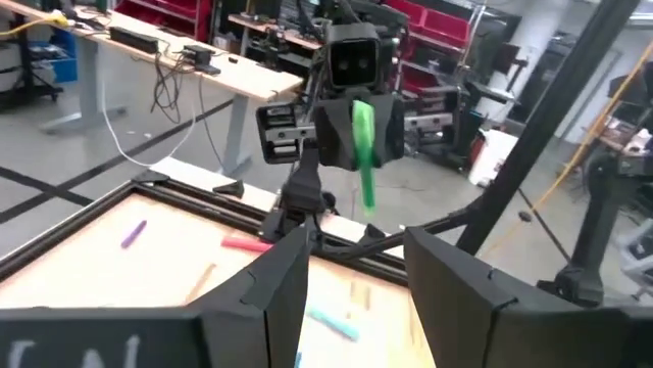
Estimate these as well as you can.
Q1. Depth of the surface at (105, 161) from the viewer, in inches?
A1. About 86.9 in

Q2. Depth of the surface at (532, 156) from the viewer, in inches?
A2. About 22.3 in

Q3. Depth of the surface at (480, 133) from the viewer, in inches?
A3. About 151.0 in

